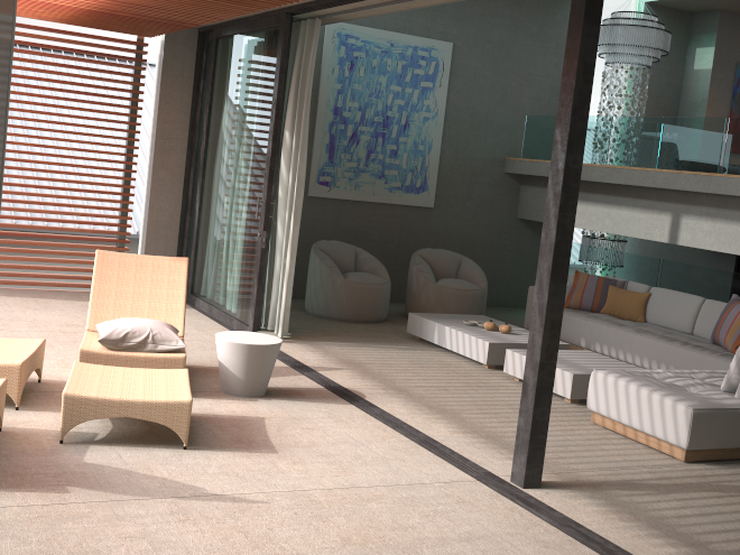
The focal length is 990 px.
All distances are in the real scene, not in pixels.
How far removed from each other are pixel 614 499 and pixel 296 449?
5.97 feet

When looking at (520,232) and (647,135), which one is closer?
(647,135)

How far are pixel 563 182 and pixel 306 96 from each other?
4.04 metres

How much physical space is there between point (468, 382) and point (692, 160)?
3888 millimetres

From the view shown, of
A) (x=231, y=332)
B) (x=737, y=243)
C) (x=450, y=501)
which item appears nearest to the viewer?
(x=450, y=501)

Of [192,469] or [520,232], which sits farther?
[520,232]

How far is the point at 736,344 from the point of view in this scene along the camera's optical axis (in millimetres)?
8622

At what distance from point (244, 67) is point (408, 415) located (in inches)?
165

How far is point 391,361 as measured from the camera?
8655 mm

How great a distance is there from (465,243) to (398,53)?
8.49 ft

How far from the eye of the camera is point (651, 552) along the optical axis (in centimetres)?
477

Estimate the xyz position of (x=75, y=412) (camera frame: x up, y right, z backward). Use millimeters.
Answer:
(-730, -1599, -5397)

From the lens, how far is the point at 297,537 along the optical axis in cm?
449

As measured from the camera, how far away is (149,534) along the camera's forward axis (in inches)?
171

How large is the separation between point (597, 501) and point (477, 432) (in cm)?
130

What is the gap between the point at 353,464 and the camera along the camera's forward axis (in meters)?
5.65

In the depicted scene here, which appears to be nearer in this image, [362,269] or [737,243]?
[737,243]

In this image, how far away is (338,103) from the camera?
38.0ft

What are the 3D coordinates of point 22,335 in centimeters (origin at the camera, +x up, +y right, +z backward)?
(-47, -283, -807)

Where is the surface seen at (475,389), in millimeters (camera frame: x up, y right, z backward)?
(-889, 841, -7914)

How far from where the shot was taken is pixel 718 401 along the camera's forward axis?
259 inches

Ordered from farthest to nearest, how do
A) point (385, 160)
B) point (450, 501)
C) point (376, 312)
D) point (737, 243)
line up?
point (385, 160), point (376, 312), point (737, 243), point (450, 501)

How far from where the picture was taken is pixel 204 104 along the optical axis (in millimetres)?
10689
